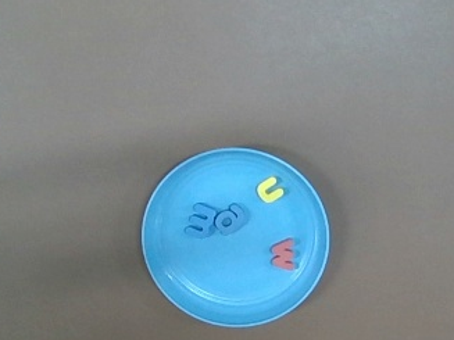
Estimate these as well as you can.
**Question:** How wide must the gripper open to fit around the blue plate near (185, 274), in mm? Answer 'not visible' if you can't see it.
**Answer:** 199

